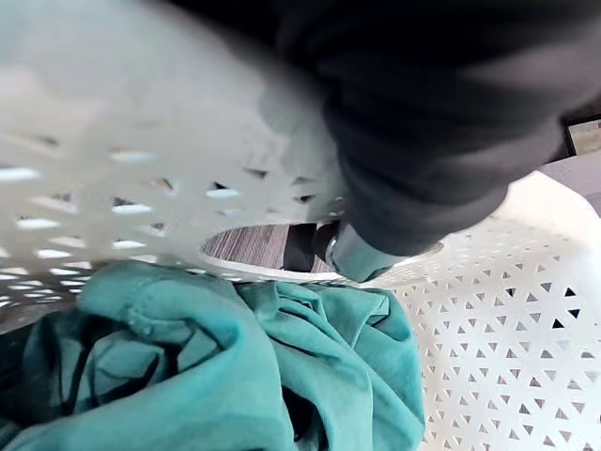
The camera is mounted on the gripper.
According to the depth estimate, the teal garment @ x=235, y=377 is 9 centimetres from the camera.
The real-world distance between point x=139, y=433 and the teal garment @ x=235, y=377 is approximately 3 centimetres.
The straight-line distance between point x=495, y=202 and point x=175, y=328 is 11 centimetres.
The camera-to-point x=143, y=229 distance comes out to 9 centimetres.
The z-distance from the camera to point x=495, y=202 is 7 centimetres.
